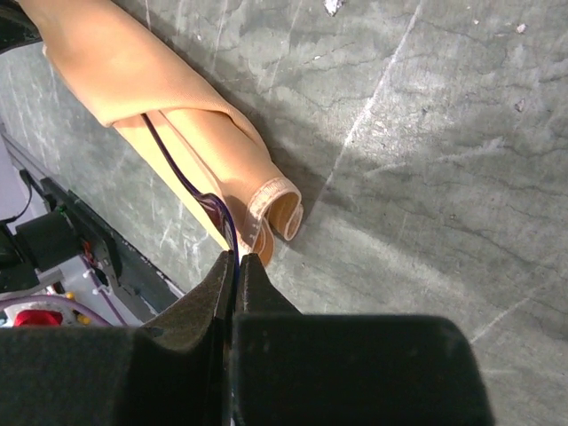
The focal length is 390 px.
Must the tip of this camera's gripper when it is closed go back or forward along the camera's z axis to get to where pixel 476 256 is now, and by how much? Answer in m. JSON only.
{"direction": "back", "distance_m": 0.021}

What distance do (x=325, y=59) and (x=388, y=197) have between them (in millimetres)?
54

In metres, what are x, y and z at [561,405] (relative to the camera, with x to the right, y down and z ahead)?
(0.089, 0.062, 0.129)

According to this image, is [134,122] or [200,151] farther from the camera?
[134,122]

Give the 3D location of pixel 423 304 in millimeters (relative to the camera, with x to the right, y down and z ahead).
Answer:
(53, 35, 150)

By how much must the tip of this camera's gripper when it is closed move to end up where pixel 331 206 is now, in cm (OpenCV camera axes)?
(3.6, -2.1, 1.4)

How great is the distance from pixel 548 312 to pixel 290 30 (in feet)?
0.408

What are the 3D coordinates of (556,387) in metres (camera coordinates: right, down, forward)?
(0.086, 0.055, 0.127)

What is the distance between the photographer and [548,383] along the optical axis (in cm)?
12.9

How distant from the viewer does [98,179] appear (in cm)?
36.2

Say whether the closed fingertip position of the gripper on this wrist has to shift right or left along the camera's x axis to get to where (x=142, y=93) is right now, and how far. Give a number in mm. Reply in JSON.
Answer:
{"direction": "left", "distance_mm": 51}

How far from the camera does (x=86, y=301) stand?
0.688 meters

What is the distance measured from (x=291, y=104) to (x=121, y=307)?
1.444 ft

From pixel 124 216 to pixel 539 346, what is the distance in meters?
0.325

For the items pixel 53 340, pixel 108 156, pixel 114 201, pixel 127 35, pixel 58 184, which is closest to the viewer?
pixel 53 340

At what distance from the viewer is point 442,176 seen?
0.124 meters

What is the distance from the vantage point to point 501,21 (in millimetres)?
97

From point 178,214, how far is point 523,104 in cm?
21.5

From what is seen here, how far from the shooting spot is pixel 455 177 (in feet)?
0.398

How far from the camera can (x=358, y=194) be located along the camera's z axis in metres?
0.151

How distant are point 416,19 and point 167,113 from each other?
0.110m

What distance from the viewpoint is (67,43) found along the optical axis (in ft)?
0.744

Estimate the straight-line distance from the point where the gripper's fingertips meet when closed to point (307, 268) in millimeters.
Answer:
51

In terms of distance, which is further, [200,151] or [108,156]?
[108,156]

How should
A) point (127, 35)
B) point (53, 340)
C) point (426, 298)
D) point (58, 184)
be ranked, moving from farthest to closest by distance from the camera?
point (58, 184)
point (127, 35)
point (426, 298)
point (53, 340)

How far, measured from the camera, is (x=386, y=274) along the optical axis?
157mm
